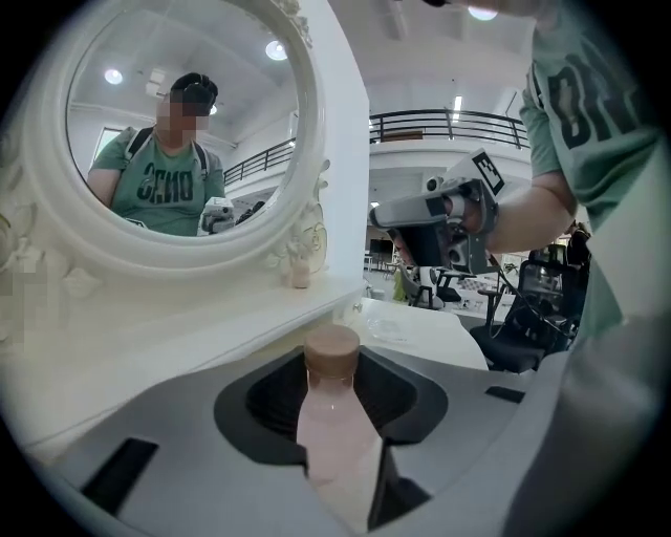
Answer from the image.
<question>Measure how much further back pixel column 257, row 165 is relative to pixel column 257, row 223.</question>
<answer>354.4 centimeters</answer>
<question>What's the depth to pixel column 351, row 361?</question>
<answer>8.4 centimeters</answer>
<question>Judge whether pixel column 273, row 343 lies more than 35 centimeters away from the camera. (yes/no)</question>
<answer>no</answer>
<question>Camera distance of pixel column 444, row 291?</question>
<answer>155.2 centimeters</answer>
